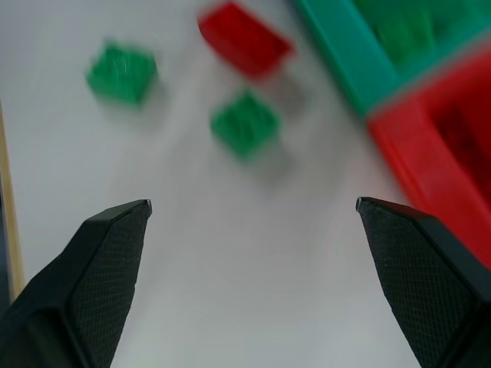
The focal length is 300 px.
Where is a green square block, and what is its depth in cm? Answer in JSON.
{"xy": [246, 124], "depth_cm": 18.7}
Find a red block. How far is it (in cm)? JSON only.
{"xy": [251, 46], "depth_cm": 20.1}
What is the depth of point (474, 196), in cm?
14.6
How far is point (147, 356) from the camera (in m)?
0.148
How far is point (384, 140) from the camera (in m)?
0.174
